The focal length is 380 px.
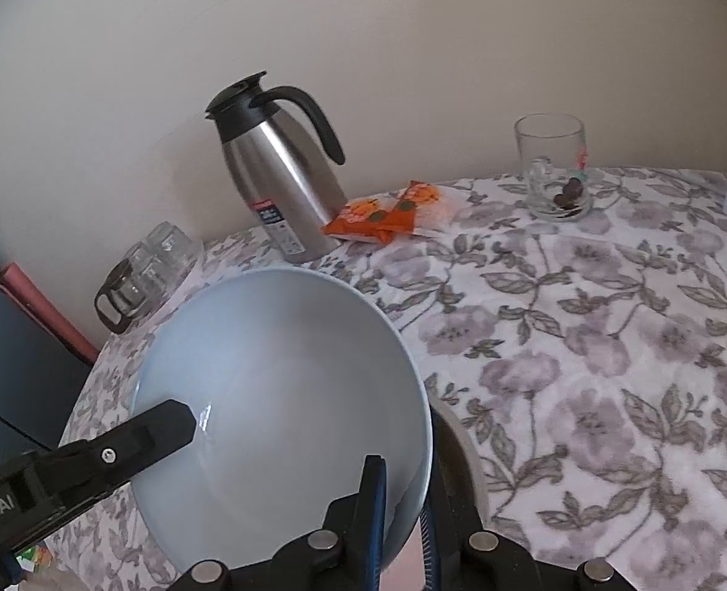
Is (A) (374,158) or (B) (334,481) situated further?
(A) (374,158)

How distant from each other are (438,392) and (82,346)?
1.735 meters

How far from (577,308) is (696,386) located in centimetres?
13.5

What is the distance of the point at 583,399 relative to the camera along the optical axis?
0.836ft

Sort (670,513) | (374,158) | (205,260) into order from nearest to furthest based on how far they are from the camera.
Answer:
(670,513), (374,158), (205,260)

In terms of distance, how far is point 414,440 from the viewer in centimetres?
10.3

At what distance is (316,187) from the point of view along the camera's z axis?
497 mm

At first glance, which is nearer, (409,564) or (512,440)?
(409,564)

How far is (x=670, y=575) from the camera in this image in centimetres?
13.3

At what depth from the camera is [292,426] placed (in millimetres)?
145

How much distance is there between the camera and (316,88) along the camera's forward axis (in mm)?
524

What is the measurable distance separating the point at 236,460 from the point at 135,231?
91.1 centimetres

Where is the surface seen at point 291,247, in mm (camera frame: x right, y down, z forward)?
(-103, -70, 537)

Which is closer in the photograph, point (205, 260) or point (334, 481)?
point (334, 481)

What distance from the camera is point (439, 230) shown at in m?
0.450

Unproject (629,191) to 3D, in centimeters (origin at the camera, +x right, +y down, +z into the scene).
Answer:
(33.9, -15.6, 39.5)

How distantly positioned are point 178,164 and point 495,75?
0.596m

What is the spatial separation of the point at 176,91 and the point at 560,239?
2.183ft

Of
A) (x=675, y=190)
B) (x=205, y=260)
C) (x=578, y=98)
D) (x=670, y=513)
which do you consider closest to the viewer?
(x=670, y=513)

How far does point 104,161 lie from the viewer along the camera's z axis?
693 millimetres

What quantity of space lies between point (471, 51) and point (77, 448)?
0.566 metres

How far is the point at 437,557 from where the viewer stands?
0.216 ft

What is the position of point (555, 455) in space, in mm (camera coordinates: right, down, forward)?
(142, 114, 234)
